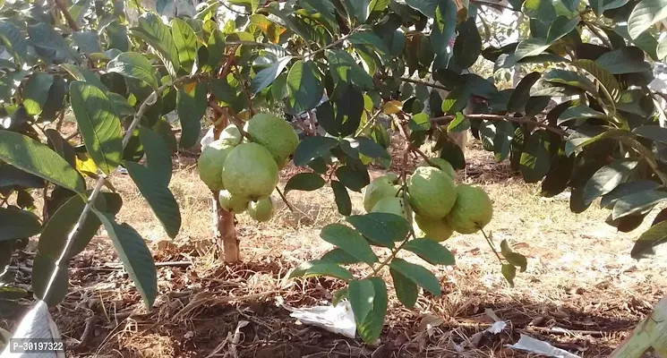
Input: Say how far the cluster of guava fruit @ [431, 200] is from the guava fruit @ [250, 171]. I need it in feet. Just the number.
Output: 0.9
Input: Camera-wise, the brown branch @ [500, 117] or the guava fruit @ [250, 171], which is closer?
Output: guava fruit
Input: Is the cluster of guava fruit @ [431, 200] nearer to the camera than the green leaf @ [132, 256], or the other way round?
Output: green leaf
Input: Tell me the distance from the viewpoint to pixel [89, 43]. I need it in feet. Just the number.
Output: 5.0
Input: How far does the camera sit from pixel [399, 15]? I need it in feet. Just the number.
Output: 4.9
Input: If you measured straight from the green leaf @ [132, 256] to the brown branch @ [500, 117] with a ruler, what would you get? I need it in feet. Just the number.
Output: 2.4
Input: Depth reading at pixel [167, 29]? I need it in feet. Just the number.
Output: 4.1
